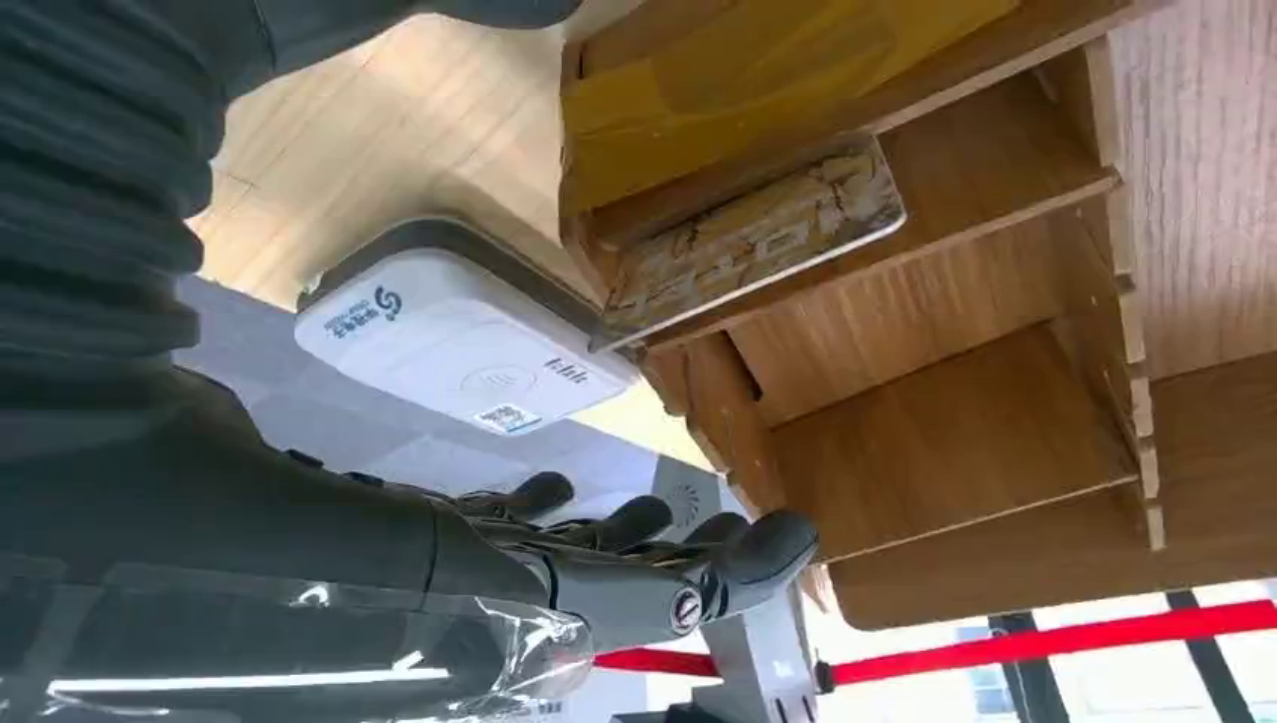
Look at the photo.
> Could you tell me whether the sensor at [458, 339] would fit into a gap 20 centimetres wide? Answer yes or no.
yes
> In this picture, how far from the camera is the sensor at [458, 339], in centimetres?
around 24.4 centimetres
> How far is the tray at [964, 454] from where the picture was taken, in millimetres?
around 194 millimetres
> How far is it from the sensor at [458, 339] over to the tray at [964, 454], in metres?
around 0.176 metres
